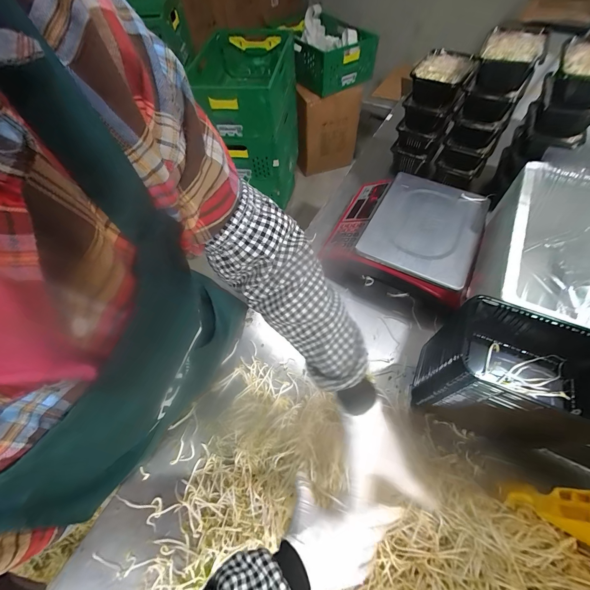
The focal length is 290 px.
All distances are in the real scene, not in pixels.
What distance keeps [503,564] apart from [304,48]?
2237mm

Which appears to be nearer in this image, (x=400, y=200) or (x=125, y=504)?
(x=125, y=504)

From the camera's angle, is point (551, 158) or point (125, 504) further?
point (551, 158)

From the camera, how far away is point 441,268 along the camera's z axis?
56.1 cm

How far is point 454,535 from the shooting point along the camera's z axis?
406 mm

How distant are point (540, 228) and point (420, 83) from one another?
1.422 feet

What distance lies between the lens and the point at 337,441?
0.432 meters

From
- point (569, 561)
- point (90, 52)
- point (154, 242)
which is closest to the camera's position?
point (90, 52)

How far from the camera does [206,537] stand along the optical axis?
43.4 centimetres

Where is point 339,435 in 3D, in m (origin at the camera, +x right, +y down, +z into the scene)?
(0.069, 0.216, 0.442)

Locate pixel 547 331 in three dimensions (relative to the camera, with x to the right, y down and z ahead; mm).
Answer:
(358, 52, 406)

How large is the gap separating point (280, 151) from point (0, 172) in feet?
4.600

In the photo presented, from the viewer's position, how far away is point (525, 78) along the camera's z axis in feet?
1.894

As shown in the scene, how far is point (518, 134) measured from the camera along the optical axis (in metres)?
0.772

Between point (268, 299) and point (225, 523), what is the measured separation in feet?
1.203

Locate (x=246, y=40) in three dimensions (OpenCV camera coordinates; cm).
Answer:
(-26.1, -137.2, 154.2)

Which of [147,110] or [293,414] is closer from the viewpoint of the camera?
[147,110]

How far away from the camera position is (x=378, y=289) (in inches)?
26.92

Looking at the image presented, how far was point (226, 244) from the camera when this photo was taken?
11.07 inches

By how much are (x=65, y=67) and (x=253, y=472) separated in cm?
52.1

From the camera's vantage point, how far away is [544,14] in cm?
150.1

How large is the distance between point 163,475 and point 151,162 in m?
0.511

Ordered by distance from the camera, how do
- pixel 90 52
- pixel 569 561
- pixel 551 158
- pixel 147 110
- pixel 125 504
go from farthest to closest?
pixel 551 158 > pixel 125 504 > pixel 569 561 > pixel 147 110 > pixel 90 52
